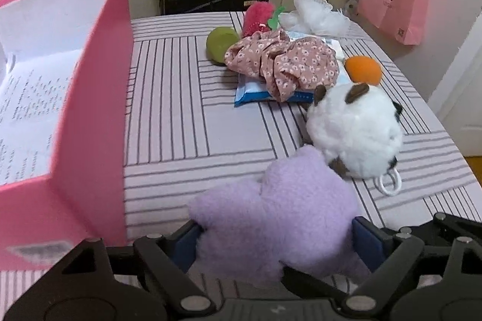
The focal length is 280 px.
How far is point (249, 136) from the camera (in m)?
0.248
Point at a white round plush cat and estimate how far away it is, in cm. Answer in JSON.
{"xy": [355, 134], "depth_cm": 19.6}
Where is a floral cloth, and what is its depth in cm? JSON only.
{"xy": [284, 62], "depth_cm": 22.5}
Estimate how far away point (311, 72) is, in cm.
23.2
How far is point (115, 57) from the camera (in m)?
0.204
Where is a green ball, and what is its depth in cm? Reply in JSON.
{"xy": [220, 43], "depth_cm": 28.1}
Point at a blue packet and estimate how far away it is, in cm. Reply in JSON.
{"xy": [258, 95], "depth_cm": 26.2}
